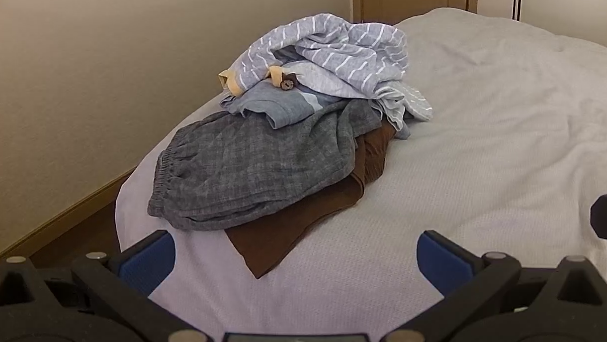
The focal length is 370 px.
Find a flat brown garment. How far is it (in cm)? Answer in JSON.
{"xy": [285, 234], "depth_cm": 34.3}
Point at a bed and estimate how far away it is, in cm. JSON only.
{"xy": [528, 145], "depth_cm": 47.5}
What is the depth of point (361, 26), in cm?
45.5
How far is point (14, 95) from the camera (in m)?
0.934
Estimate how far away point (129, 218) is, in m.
0.469
